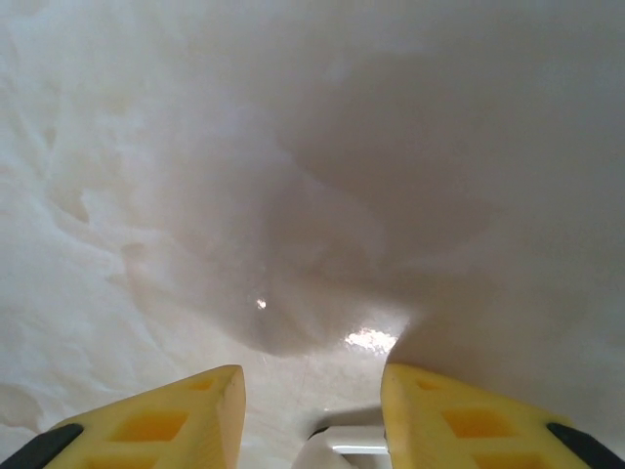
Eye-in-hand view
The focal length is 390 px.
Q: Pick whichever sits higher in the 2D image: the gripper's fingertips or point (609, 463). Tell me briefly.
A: In the 2D image, the gripper's fingertips appear higher than point (609, 463).
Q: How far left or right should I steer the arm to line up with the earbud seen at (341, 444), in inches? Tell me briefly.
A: Roughly 0.3 inches right for the earbud seen at (341, 444).
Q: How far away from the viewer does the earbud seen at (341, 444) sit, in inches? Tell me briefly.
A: 4.0 inches or so.
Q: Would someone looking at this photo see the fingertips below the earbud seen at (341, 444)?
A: No.
